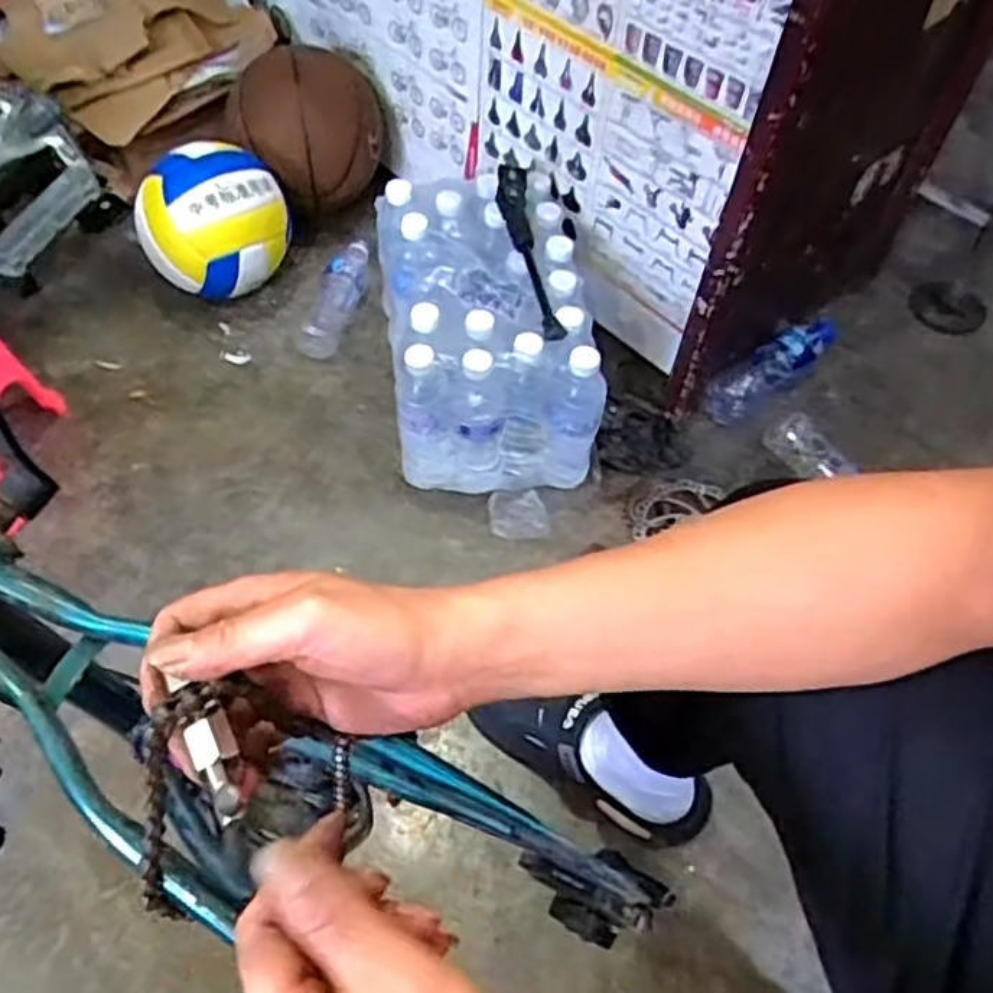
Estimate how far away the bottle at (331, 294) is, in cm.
125.2
